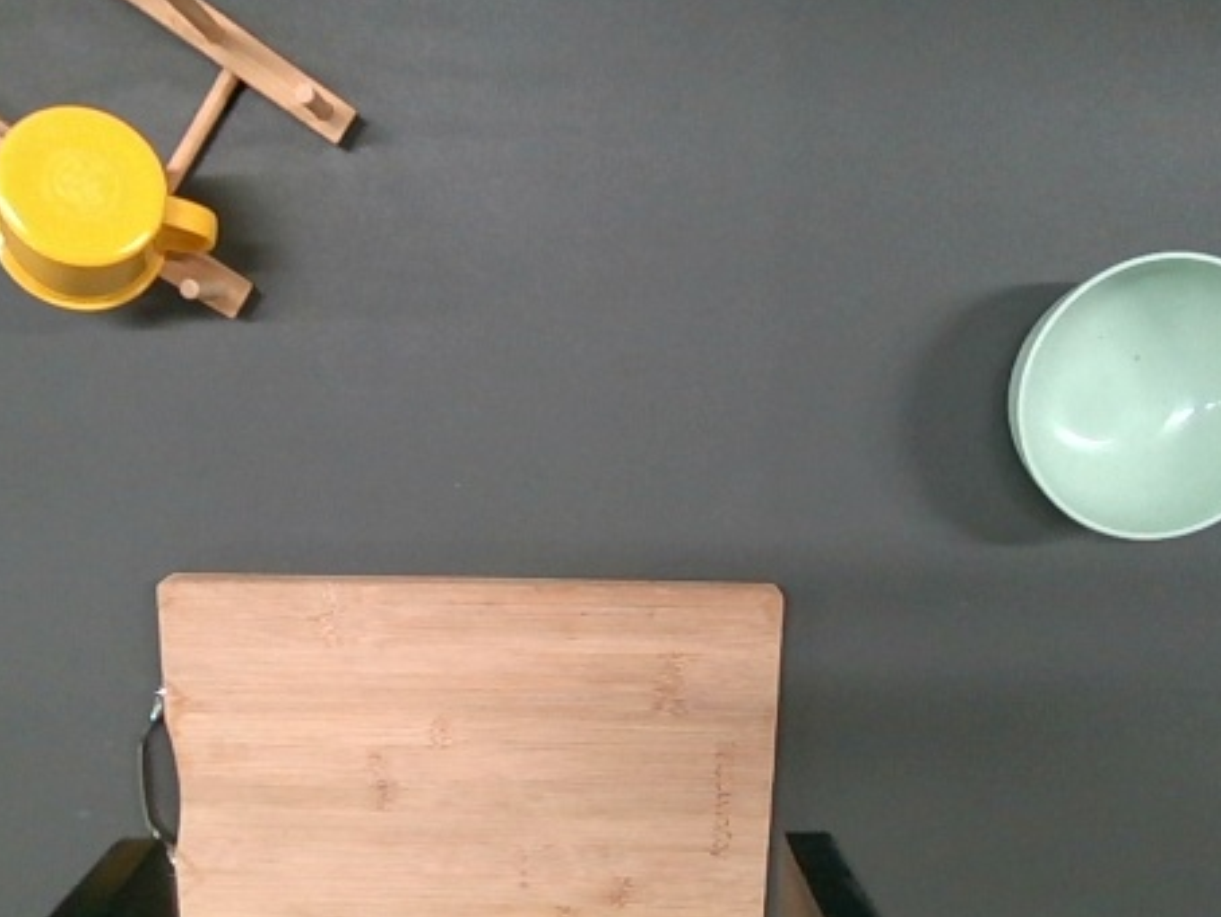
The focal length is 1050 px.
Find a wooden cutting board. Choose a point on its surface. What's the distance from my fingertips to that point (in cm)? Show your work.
Where the fingertips would meet: at (480, 903), depth ≈ 16.4 cm
Wooden cutting board: at (458, 781), depth ≈ 56.9 cm
Forward = object depth - fingertip depth = 56.9 - 16.4 = 40.5 cm
Right of the fingertips ≈ -3.7 cm
Down from the fingertips ≈ 8.6 cm
Distance = sqrt(forward^2 + right^2 + down^2) = sqrt(40.5^2 + (-3.7)^2 + 8.6^2) = 41.6 cm
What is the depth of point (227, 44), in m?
0.480
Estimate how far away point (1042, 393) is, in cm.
52.9
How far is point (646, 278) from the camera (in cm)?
52.9
